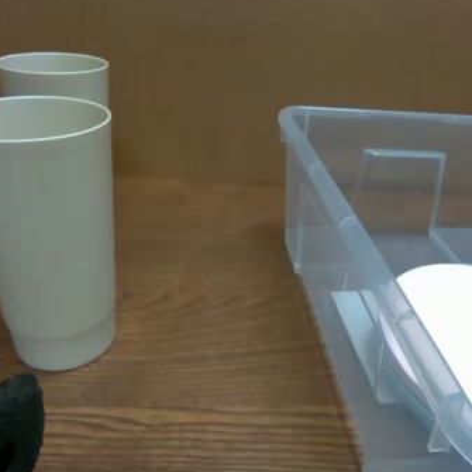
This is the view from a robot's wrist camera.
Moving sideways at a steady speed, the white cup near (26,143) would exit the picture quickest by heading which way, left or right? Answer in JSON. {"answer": "left"}
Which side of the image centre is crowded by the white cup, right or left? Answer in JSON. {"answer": "left"}
